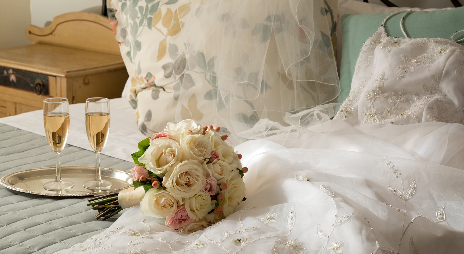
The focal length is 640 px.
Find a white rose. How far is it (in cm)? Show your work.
Pixel: (161, 155)
Opposite edges: (145, 165), (179, 146)
Size in the image = sqrt((179 - 145)**2 + (165 - 146)**2) = 39 px
Actual size ~ 7.6 cm
Distance = focal length * actual size / size in the image = 640 * 7.6 / 39 = 124.7 cm
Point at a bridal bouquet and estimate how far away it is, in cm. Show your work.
Pixel: (182, 178)
Opposite edges: (87, 204), (240, 162)
Size in the image = sqrt((240 - 87)**2 + (204 - 162)**2) = 159 px
Actual size ~ 31.6 cm
Distance = focal length * actual size / size in the image = 640 * 31.6 / 159 = 127.2 cm
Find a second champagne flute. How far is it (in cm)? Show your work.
Pixel: (98, 136)
Opposite edges: (97, 97), (98, 190)
Size in the image = sqrt((98 - 97)**2 + (190 - 97)**2) = 93 px
Actual size ~ 22.2 cm
Distance = focal length * actual size / size in the image = 640 * 22.2 / 93 = 152.8 cm
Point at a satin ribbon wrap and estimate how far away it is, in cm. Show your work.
Pixel: (130, 197)
Opposite edges: (118, 201), (145, 192)
Size in the image = sqrt((145 - 118)**2 + (201 - 192)**2) = 28 px
Actual size ~ 6.1 cm
Distance = focal length * actual size / size in the image = 640 * 6.1 / 28 = 139.4 cm
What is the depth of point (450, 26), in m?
1.758
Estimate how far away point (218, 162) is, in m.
1.270
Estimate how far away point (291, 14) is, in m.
1.661
